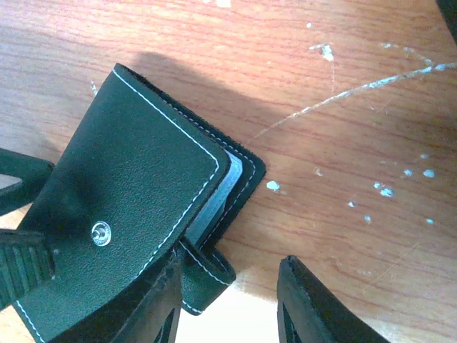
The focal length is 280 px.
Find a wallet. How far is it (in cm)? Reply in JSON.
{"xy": [148, 185], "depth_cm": 9.6}
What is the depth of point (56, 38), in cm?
14.3
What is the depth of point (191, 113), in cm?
12.2
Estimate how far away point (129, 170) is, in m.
0.099
